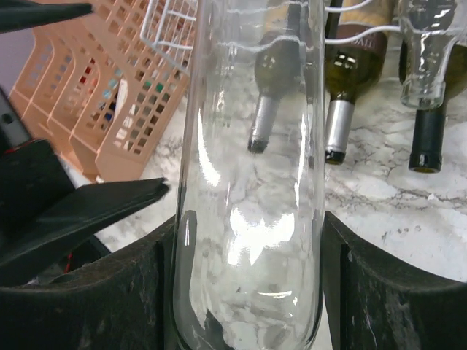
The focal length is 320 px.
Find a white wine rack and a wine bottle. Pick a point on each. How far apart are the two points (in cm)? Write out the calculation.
White wine rack: pixel (168, 29), depth: about 40.9 cm
Wine bottle: pixel (277, 61), depth: about 12.9 cm
Difference in the image plane: about 19.7 cm
Depth difference = 40.9 - 12.9 = 28.0 cm
Distance = sqrt(difference in the image plane^2 + depth difference^2) = sqrt(19.7^2 + 28.0^2) = 34.2 cm
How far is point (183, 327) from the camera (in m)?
0.10
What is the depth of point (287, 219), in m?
0.12
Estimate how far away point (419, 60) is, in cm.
24.1
